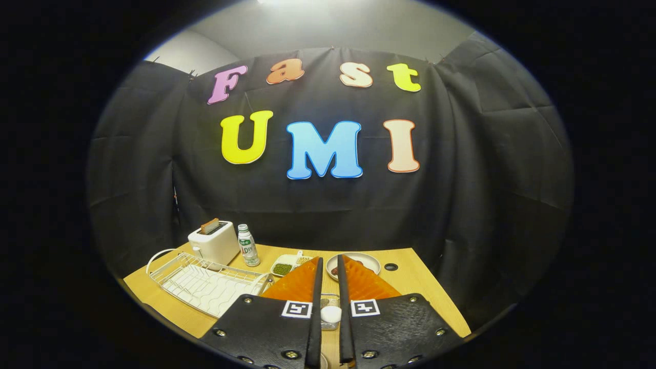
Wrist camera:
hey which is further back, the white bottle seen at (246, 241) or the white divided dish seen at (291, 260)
white divided dish

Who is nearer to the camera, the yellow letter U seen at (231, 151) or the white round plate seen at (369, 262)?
white round plate

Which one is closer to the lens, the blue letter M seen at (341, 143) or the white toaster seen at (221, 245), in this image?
white toaster

